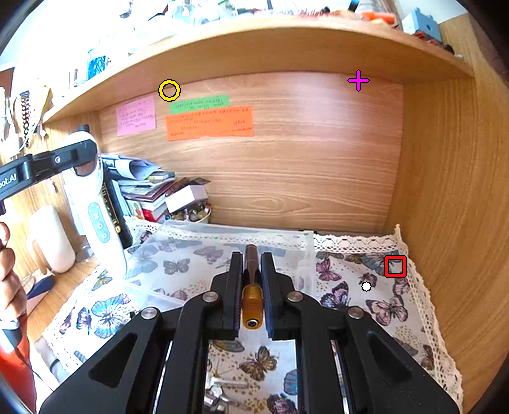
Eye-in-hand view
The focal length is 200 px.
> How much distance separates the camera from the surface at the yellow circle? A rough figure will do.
About 353 mm from the camera.
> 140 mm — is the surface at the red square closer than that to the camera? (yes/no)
no
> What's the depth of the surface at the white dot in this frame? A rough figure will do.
I'd estimate 256 mm.
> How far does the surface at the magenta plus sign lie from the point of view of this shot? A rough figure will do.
Close to 269 mm.
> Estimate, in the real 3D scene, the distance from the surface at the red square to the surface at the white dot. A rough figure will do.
I get 87 mm.
